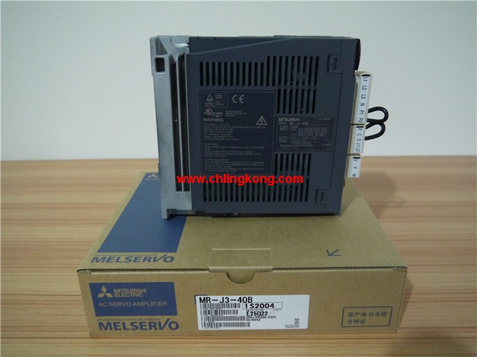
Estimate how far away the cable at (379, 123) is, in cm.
38.4
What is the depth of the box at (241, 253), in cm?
43.6
